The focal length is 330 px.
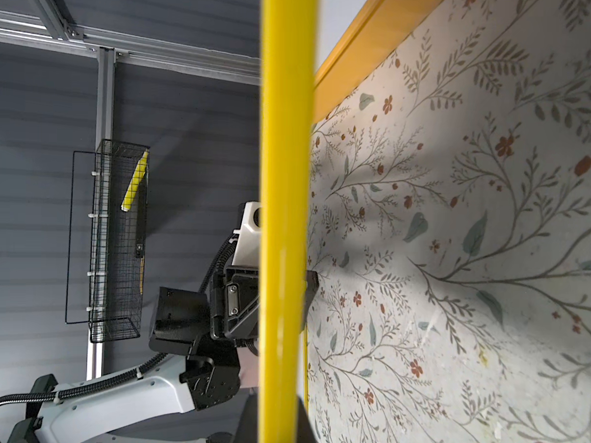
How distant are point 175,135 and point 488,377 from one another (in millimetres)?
755

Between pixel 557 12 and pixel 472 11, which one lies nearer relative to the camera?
pixel 557 12

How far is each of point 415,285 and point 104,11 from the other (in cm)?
72.7

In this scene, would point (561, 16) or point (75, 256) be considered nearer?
point (561, 16)

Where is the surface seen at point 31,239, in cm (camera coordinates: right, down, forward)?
(-57.0, 3.7, 68.0)

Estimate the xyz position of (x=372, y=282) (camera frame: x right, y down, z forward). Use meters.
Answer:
(0.082, 0.061, 0.362)

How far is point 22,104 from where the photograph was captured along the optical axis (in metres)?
0.67

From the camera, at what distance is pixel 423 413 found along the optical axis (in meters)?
0.28

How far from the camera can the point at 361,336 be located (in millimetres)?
379

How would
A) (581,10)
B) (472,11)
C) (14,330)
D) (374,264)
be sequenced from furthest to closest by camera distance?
(14,330), (374,264), (472,11), (581,10)

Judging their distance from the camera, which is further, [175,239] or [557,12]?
[175,239]

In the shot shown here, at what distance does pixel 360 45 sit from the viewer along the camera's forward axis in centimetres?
31.2

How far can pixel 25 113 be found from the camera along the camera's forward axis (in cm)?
67.5

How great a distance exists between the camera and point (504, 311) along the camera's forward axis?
220mm

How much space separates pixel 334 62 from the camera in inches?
13.14

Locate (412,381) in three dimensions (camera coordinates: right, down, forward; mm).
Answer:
(103, 134, 299)

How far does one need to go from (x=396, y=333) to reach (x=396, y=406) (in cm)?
6.4

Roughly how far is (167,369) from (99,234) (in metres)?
0.45

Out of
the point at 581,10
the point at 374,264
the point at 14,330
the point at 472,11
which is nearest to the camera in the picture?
the point at 581,10

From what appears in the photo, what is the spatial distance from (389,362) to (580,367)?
0.17 metres

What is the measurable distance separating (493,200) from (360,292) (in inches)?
7.41

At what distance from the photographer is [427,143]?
11.46 inches

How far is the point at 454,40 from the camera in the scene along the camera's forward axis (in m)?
0.27
